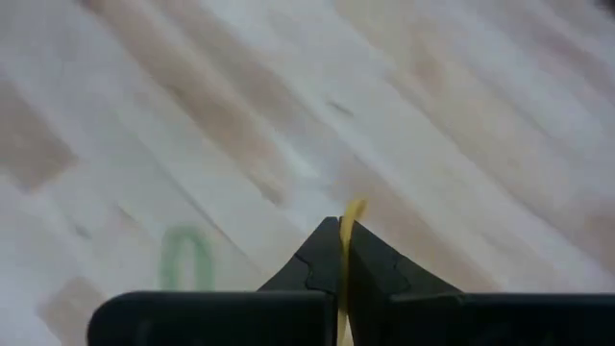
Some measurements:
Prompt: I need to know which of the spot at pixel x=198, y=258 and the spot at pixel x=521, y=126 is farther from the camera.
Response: The spot at pixel x=521, y=126.

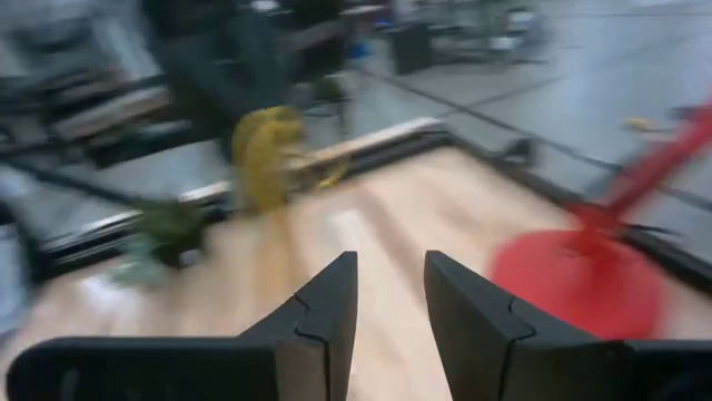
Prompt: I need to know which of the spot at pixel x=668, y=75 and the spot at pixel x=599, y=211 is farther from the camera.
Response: The spot at pixel x=668, y=75.

